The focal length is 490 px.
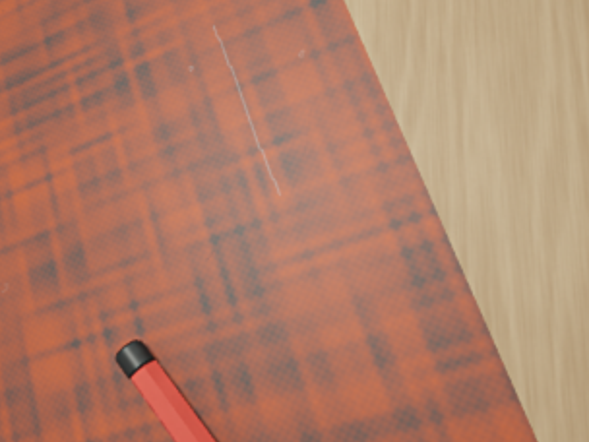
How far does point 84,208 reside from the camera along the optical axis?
158 millimetres

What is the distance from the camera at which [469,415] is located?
132mm

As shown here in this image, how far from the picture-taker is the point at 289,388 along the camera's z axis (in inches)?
5.43

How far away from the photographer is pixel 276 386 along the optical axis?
13.8cm

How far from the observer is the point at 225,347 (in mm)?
142
